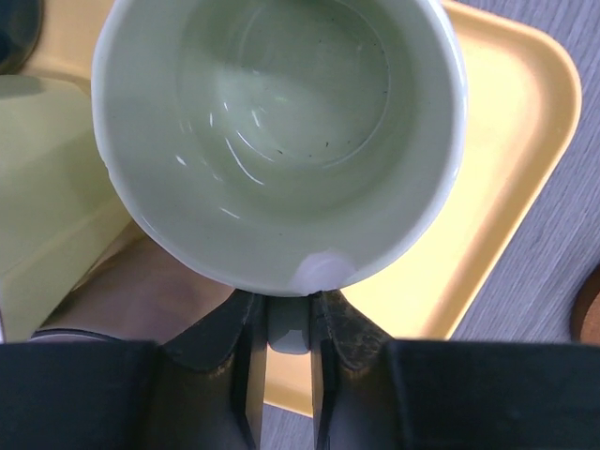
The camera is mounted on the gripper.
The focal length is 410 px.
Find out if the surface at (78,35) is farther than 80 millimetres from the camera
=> yes
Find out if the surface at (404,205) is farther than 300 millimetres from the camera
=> no
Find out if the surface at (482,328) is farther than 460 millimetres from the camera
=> no
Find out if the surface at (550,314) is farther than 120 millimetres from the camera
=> yes
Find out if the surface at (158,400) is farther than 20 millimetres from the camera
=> yes
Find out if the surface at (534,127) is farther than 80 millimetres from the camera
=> yes
